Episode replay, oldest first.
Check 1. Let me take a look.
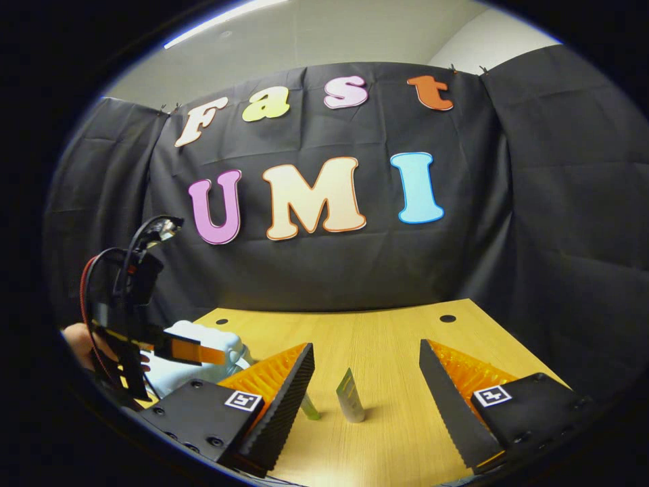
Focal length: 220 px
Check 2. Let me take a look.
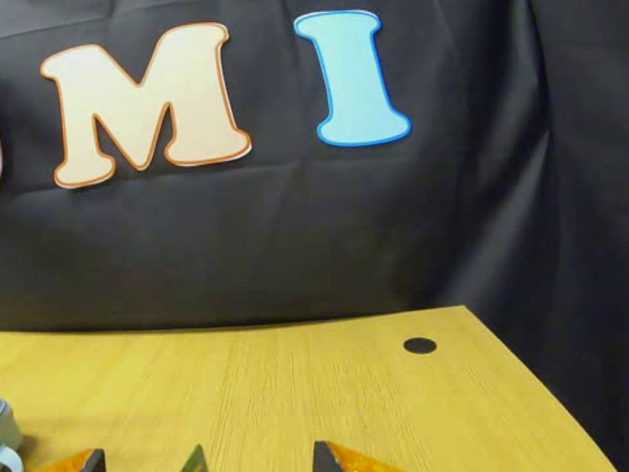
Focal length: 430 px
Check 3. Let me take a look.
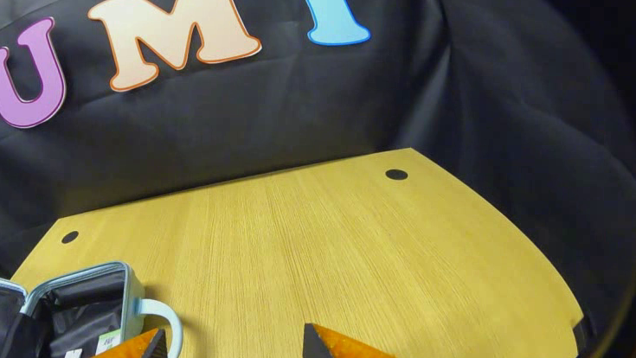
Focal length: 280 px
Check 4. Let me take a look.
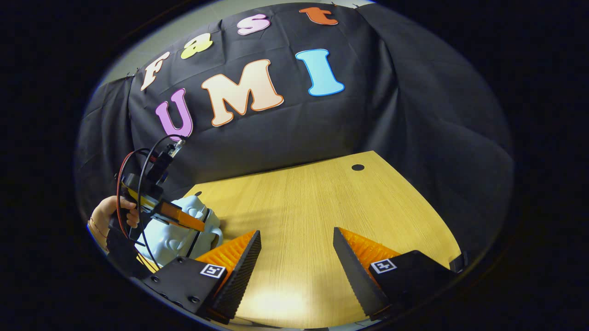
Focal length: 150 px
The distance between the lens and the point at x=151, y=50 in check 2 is 66.0cm.
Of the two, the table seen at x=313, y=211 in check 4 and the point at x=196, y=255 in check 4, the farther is the table seen at x=313, y=211 in check 4.
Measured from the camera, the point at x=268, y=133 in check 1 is 76.9cm away.
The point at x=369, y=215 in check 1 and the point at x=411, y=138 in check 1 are 39.3cm apart.
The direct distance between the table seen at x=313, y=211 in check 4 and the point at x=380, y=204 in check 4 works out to 21.5cm.
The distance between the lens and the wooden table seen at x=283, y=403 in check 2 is 52.3cm.
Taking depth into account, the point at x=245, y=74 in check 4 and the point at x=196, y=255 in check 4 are 81.8cm apart.
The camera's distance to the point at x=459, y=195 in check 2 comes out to 78.1cm.
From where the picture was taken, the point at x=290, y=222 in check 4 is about 42.3cm away.
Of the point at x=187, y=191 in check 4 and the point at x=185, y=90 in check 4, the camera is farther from the point at x=187, y=191 in check 4.
